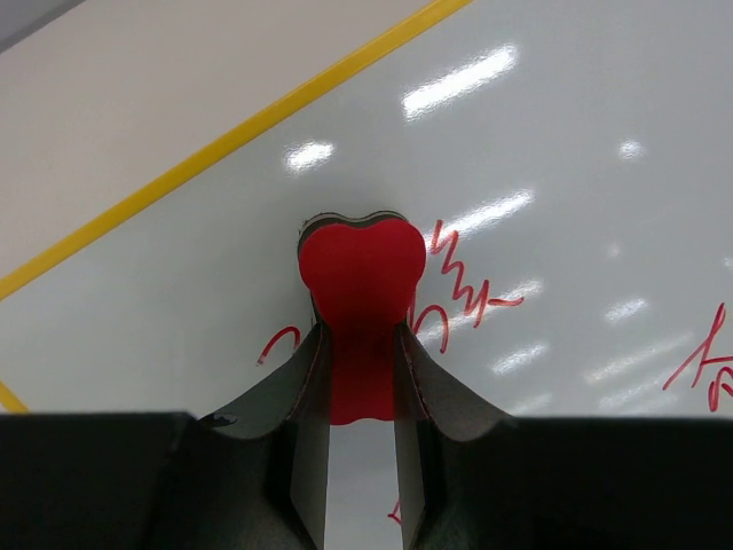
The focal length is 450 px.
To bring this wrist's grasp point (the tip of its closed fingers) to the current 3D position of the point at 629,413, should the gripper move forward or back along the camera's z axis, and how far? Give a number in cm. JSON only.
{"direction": "forward", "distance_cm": 3.2}

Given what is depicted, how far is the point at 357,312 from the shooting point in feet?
0.434

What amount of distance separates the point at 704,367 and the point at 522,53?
0.139m

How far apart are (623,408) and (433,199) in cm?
11.9

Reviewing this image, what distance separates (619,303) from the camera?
0.162 meters

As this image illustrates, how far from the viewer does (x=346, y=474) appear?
0.582 feet

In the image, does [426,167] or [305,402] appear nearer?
[305,402]

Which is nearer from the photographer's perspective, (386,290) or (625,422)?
(625,422)

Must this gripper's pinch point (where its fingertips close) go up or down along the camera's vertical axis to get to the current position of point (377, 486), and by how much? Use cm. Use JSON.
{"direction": "down", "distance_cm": 6.6}

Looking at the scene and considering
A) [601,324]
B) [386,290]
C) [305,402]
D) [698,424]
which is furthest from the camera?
[601,324]

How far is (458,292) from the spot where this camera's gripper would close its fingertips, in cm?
3.6

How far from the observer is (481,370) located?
0.550ft

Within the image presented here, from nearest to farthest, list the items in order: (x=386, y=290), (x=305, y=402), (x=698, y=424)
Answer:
(x=698, y=424) < (x=305, y=402) < (x=386, y=290)

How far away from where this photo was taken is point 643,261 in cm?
15.7

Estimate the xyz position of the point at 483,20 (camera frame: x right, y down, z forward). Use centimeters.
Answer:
(3.3, -7.6, 12.9)

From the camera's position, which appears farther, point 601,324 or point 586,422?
point 601,324

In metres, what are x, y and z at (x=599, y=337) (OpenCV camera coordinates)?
(0.086, 0.021, 0.167)

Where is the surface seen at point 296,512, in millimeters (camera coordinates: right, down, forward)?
(-13, 39, 76)

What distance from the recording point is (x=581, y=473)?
0.104 feet

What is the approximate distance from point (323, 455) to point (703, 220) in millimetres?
148

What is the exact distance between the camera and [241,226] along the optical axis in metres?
0.144

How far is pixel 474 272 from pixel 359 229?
5.1cm

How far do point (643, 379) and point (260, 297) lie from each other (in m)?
0.150

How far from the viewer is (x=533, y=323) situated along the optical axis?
16.2 centimetres

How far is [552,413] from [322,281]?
11.4 centimetres

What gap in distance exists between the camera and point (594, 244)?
0.152m

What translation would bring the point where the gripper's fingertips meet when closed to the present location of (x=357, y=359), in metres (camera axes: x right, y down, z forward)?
(-0.002, 0.007, -0.010)
